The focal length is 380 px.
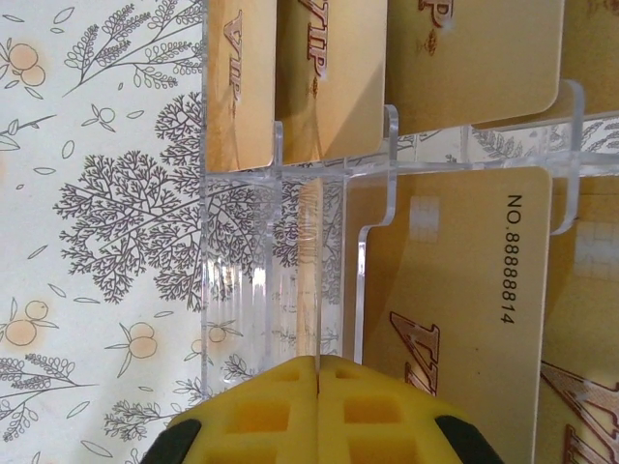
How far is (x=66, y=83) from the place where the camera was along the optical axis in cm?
14.4

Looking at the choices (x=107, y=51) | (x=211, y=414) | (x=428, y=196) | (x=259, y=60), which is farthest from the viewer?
(x=107, y=51)

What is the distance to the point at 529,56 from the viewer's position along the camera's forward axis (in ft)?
0.22

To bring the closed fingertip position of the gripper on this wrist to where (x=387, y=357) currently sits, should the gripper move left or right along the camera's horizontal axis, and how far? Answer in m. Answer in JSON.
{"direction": "right", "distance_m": 0.018}

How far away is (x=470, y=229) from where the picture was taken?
7.8 cm

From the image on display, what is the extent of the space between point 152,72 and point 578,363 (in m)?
0.16

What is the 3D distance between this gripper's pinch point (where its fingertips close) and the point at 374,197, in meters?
0.05

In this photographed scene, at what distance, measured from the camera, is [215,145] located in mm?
139

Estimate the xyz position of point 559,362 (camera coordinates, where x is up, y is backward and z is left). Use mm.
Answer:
(-27, -76, -50)

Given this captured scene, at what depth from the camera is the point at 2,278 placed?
14.7 centimetres

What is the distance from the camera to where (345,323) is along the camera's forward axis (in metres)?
0.11

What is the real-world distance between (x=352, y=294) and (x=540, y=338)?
0.05 meters

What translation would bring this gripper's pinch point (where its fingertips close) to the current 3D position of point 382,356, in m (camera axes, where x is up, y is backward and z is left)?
(0.003, -0.007, -0.017)

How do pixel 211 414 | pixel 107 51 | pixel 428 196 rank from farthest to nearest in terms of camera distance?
pixel 107 51 → pixel 428 196 → pixel 211 414

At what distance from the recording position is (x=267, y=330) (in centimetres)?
15.7

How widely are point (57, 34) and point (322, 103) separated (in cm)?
11.5

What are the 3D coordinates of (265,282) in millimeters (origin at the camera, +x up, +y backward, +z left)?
(-21, -156, 19)

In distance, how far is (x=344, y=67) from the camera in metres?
0.09

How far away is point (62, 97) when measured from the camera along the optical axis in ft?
0.47

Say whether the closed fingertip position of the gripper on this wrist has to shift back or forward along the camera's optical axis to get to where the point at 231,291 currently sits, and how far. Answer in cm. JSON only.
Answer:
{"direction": "forward", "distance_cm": 6.1}

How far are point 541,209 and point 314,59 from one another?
70mm

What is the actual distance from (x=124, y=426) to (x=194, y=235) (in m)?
0.09

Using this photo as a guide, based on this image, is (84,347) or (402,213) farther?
(84,347)

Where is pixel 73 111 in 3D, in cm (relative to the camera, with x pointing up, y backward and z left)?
(4.6, -14.5, 9.3)

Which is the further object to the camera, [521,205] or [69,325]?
[69,325]

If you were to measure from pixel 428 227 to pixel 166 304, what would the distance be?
0.370 ft
